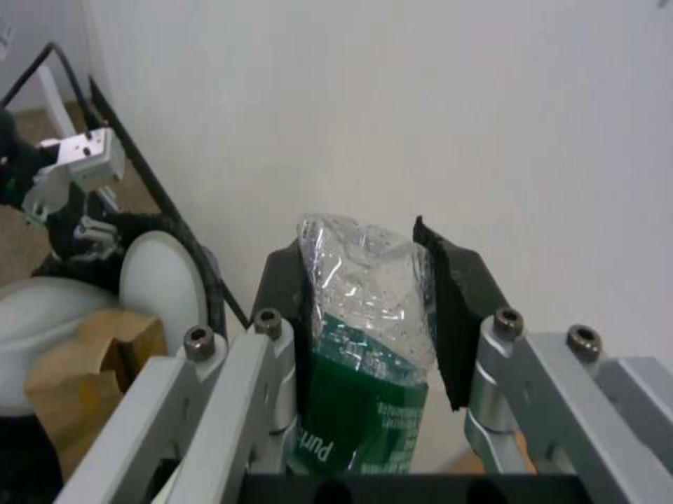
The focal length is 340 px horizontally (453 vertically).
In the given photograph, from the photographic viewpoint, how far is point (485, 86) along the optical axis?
30.1 centimetres

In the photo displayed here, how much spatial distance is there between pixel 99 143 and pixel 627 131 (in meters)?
0.480

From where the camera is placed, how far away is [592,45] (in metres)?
0.246

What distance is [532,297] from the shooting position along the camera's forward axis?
1.074ft

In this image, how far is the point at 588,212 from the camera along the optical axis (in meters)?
0.277

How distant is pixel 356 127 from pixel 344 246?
12.58 inches

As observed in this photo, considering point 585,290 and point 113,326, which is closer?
point 585,290

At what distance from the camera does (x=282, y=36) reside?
447 mm

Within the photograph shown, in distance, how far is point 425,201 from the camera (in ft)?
1.235

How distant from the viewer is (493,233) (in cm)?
33.5

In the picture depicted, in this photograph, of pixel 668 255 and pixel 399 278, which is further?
pixel 668 255

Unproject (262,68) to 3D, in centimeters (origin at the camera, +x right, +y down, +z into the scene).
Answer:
(-10.5, -20.0, 49.1)

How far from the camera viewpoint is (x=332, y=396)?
0.095 m

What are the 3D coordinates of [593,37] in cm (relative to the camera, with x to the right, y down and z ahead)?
(18.6, -11.7, 24.4)

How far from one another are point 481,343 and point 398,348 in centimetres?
2.2

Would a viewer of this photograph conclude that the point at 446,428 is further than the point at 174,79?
No

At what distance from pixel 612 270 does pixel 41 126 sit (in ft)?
3.947

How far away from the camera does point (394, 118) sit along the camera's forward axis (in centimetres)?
37.2

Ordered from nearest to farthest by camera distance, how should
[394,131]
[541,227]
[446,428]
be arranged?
1. [541,227]
2. [394,131]
3. [446,428]

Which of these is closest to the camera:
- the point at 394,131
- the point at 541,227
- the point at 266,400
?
the point at 266,400

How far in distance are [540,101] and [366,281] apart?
0.833ft

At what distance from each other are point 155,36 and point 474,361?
0.782 metres

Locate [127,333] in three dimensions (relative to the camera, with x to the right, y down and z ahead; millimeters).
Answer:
(-237, 68, 389)
